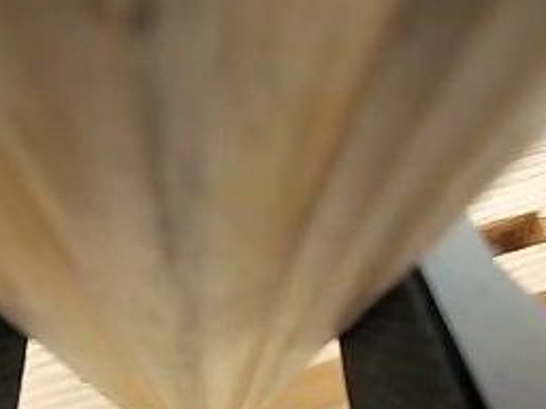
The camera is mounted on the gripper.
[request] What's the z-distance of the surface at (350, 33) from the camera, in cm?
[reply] 4.1 cm
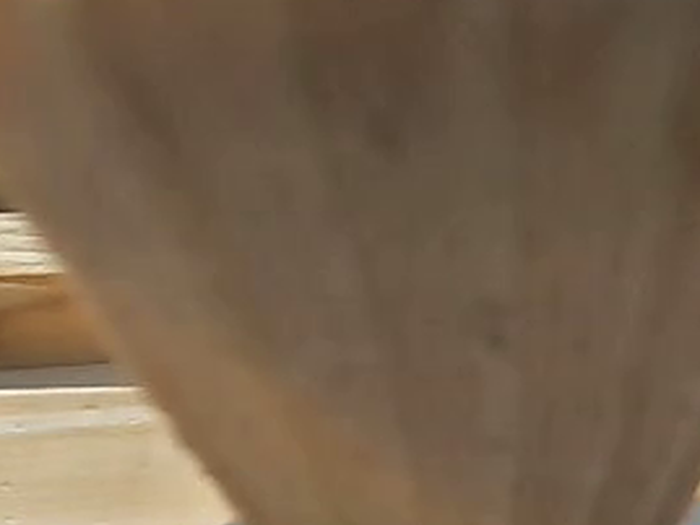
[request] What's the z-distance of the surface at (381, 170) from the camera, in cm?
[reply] 3.8 cm
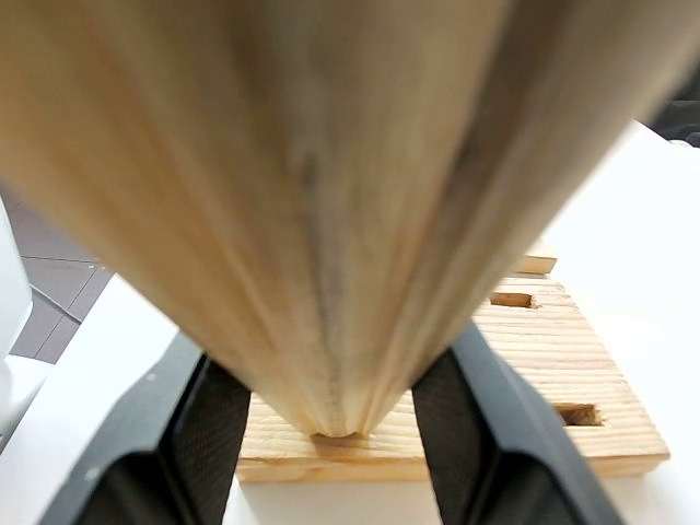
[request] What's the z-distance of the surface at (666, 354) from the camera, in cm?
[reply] 22.0 cm
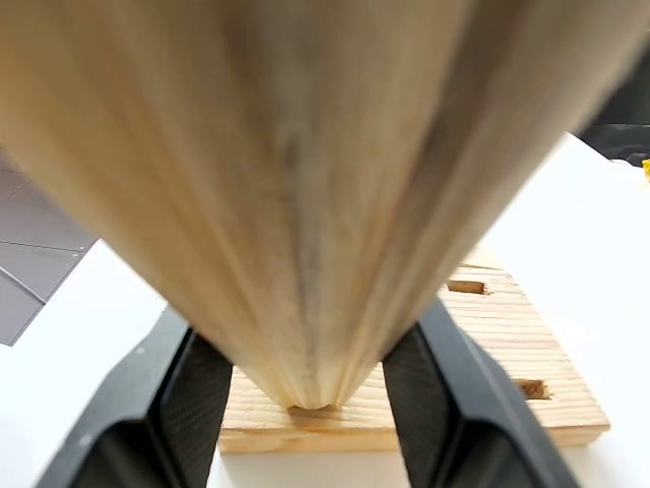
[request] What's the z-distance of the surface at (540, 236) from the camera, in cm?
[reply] 31.1 cm
